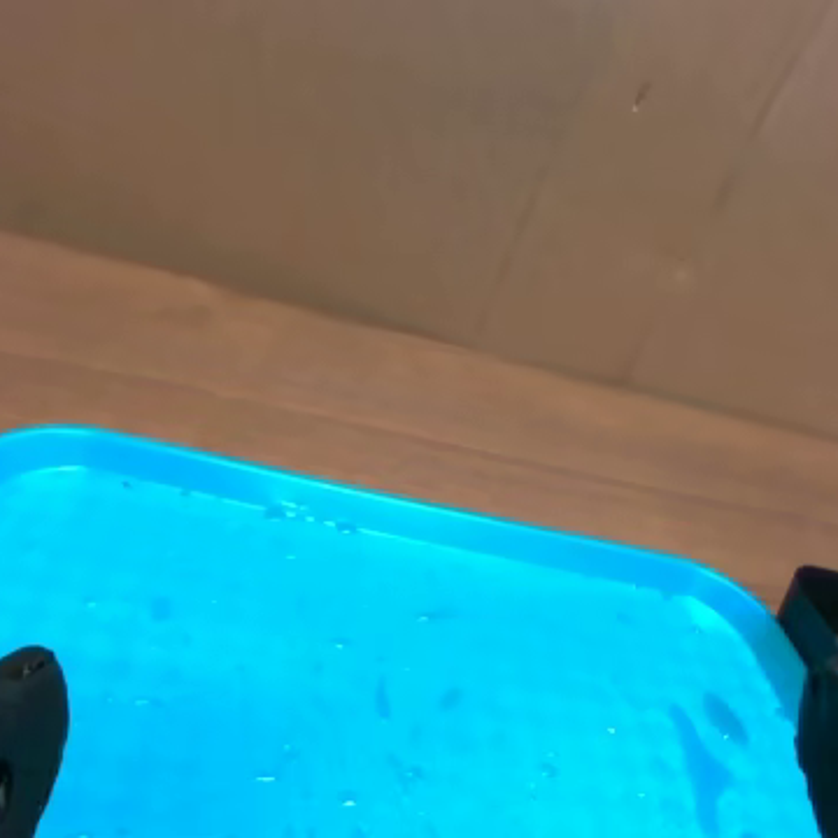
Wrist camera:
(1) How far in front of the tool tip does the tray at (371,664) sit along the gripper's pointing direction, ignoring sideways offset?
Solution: 6.5 inches
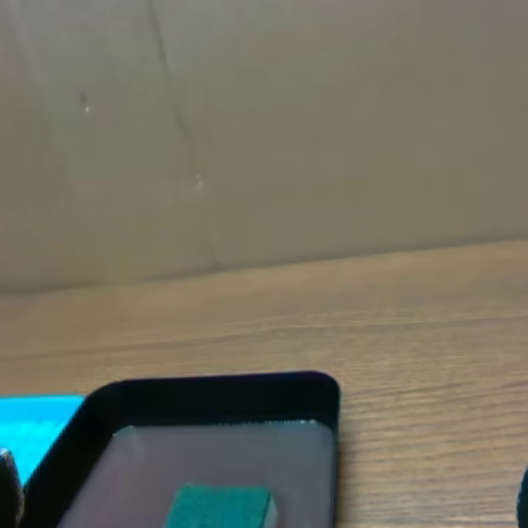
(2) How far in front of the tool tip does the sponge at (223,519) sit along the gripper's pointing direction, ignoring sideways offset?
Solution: 5.0 inches
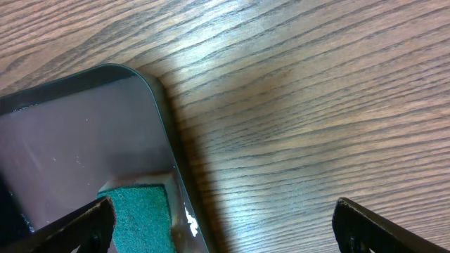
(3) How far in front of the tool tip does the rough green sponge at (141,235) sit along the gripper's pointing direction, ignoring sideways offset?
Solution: 2.0 inches
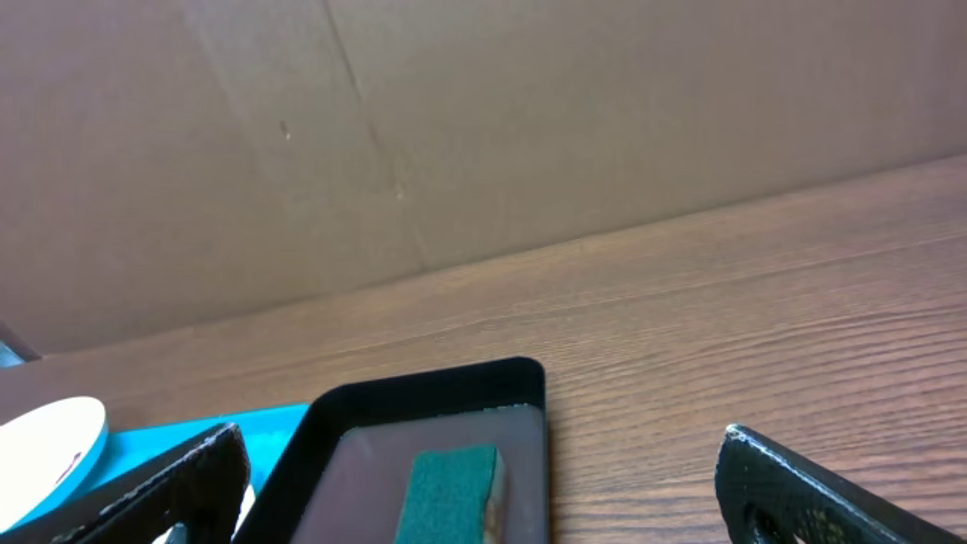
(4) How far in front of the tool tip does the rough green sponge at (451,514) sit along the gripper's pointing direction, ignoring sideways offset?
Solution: 4.6 inches
